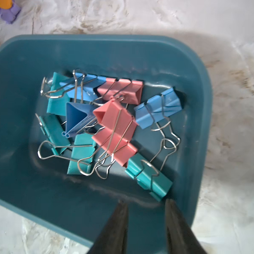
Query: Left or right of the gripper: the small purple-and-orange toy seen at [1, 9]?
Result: Left.
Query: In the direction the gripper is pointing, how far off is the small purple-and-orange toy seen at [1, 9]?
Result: 22.5 centimetres.
